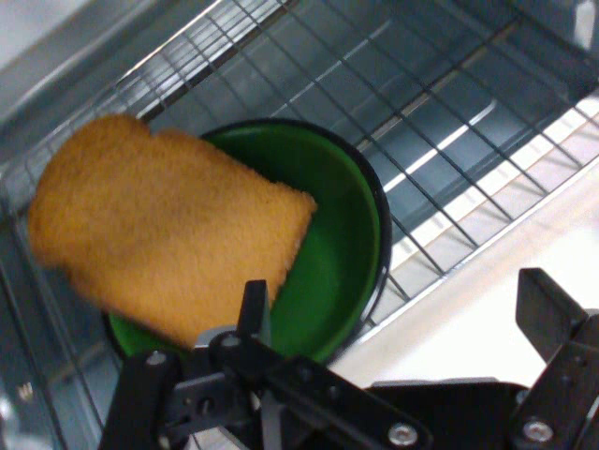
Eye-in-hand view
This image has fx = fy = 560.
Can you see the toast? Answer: Yes.
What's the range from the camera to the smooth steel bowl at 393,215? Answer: Not in the image.
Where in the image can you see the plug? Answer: Not in the image.
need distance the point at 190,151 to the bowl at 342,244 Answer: Roughly 10.3 cm.
